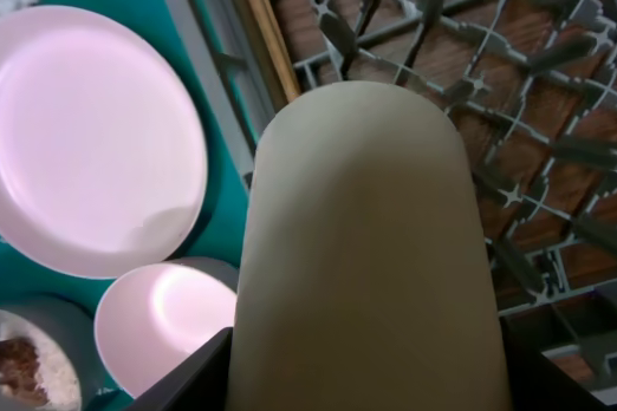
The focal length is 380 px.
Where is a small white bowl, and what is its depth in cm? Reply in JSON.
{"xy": [166, 307], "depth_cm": 30.2}
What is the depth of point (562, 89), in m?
0.236
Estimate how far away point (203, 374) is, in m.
0.072
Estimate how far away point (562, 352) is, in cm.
21.9
